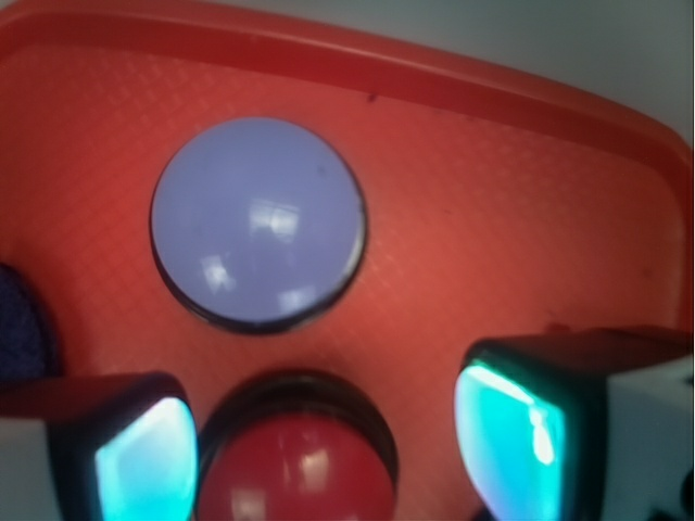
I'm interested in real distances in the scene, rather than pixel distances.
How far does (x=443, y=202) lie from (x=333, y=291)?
7.3 centimetres

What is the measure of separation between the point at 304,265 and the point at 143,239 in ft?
0.25

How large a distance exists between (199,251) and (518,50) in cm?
15.7

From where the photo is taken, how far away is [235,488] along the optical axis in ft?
0.38

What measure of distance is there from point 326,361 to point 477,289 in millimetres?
76

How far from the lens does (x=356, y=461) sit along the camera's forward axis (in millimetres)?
121

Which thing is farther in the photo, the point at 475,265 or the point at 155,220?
the point at 475,265

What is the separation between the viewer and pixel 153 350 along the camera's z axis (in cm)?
14.7

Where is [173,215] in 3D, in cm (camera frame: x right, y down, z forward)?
(-5.1, -1.7, 11.6)

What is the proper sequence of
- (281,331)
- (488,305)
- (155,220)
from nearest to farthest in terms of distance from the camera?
(155,220)
(281,331)
(488,305)

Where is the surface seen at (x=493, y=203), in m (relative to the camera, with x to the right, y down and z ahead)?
(0.076, -0.029, 0.165)

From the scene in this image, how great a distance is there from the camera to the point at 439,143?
16.2cm

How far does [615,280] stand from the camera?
6.78 inches

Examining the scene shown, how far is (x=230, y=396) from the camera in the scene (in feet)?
0.47

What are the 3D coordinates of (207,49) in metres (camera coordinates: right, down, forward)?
(-0.052, -0.092, 0.146)

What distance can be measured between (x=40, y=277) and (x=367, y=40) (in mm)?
169

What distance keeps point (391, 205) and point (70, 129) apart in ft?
0.47

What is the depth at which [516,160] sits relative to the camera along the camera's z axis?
166 millimetres

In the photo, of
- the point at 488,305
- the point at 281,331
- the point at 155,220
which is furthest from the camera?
the point at 488,305

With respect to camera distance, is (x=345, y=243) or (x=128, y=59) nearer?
(x=345, y=243)

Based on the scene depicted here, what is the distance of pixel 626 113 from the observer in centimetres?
16.1

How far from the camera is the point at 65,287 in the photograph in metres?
0.14

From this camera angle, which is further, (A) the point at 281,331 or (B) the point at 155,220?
(A) the point at 281,331
